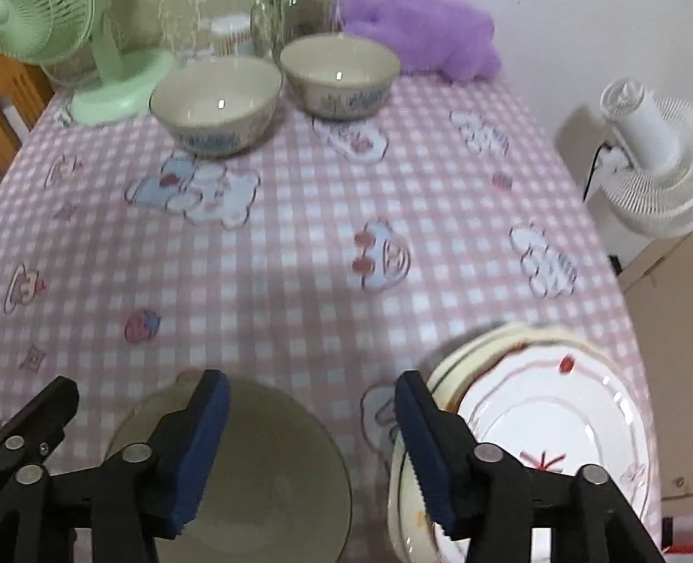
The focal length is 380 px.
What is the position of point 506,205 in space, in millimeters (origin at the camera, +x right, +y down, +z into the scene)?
(161, -74, 349)

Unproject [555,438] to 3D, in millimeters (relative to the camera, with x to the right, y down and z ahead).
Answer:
(147, 106, 217)

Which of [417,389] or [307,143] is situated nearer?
[417,389]

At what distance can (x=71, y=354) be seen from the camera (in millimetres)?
239

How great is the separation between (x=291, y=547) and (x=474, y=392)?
5.09 inches

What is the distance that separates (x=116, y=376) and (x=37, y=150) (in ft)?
1.154

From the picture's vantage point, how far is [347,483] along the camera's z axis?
0.517 feet

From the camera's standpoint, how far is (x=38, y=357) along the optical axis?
23.3cm

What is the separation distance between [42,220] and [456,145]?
17.81 inches

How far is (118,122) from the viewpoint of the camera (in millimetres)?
375

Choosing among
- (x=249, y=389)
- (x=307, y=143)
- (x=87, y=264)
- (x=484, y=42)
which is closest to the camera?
(x=249, y=389)

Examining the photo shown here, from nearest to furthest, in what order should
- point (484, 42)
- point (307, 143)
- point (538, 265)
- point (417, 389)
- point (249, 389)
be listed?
point (417, 389)
point (249, 389)
point (538, 265)
point (307, 143)
point (484, 42)

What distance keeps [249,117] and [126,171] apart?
155 millimetres

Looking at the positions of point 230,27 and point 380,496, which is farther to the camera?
point 230,27

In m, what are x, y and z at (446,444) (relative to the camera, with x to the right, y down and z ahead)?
(0.025, 0.039, 0.083)

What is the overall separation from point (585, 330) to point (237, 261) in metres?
0.307

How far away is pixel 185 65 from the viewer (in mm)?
440

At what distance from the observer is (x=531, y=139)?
0.411m

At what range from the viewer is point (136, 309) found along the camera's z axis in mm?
264

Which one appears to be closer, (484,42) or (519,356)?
(519,356)

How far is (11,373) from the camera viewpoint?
22.1 cm

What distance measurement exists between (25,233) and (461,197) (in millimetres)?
448

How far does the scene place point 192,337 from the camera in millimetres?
259
